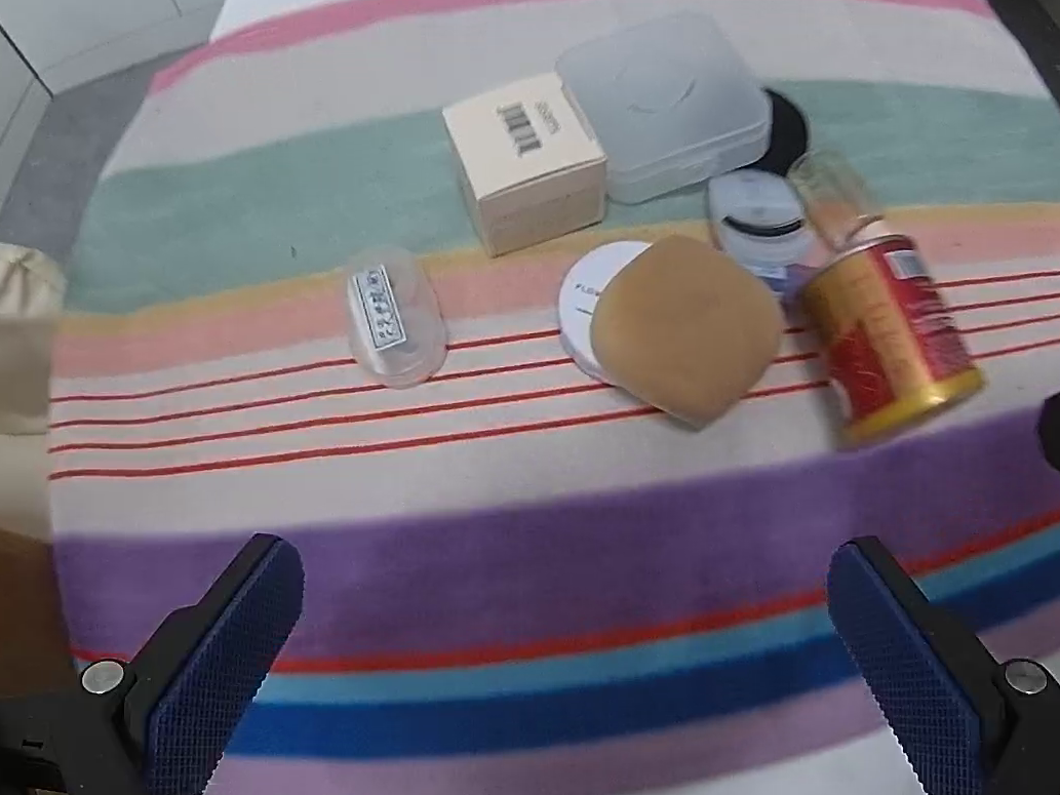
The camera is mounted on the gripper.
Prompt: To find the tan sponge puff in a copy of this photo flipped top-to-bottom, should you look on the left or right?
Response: right

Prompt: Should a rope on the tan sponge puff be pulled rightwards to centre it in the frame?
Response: no

